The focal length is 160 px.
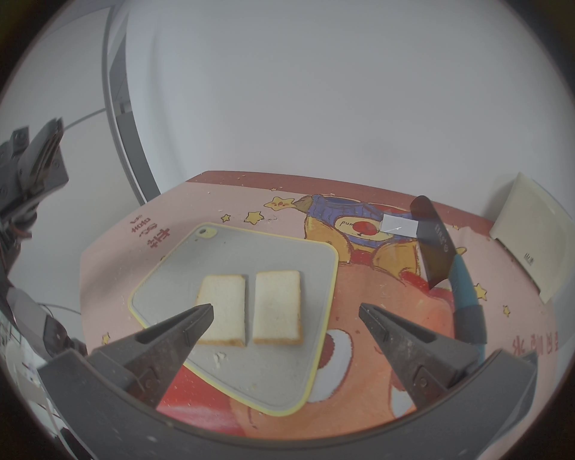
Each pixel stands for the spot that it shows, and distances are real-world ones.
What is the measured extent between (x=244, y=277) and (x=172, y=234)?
0.21m

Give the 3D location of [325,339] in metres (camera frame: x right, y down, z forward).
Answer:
(0.035, 0.101, 0.124)

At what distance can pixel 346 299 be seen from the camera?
6.03 inches

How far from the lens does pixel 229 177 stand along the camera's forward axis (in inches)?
20.10

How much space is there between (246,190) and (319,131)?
24.1cm

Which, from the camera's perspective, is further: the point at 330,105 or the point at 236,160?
the point at 236,160

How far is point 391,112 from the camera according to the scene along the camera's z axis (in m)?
0.24

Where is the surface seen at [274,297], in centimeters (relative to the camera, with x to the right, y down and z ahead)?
(-1.3, 7.3, 16.1)

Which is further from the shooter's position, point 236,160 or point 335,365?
point 236,160

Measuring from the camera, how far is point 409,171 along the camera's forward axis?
0.29 m

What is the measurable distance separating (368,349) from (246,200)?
0.34 meters

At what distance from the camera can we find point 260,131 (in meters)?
0.42

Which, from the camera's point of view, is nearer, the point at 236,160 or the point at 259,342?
the point at 259,342

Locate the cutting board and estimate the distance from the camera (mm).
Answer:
(174, 270), 201 mm

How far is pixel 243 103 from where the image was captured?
38.4 centimetres

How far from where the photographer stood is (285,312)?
0.15 m

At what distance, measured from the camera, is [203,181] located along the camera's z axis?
1.724ft

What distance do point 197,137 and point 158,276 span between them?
24.35 inches
